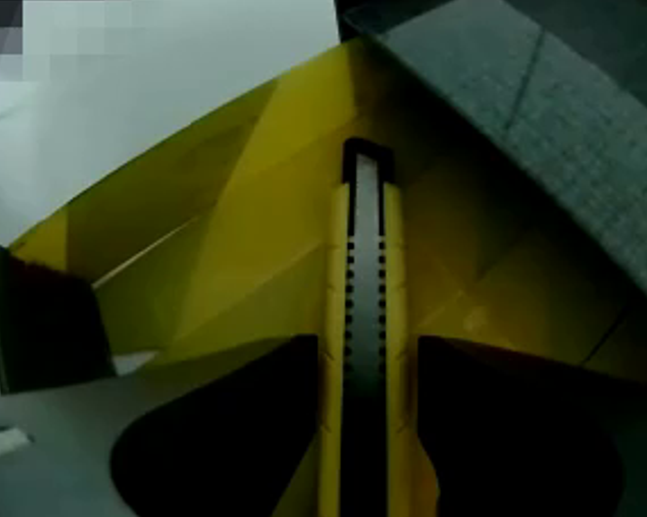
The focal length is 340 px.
How far into the scene is the yellow utility knife at pixel <364, 370>, counting from the camera?
11.1 cm
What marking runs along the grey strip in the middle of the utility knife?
Rows of small dark notches run along both sides of the strip.
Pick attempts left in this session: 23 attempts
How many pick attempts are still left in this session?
There are 23 attempts left in this session.
how far is the yellow utility knife at pixel <364, 370> from the spot at <303, 12> in real life
21.5 cm
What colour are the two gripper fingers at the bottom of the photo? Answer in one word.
Black
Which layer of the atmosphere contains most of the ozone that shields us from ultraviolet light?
The stratosphere
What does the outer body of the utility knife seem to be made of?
It seems to be made of plastic.
